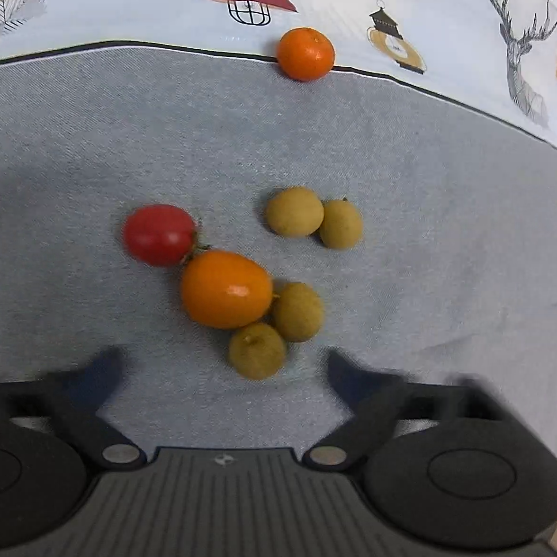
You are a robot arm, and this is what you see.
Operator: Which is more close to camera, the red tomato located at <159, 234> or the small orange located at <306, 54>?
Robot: the red tomato
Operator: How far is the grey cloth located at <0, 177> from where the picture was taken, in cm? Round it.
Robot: 15cm
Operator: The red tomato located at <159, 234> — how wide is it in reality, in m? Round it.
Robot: 0.03m
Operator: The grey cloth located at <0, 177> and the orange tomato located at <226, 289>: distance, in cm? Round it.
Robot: 13cm
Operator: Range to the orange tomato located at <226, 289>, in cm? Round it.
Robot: 14cm
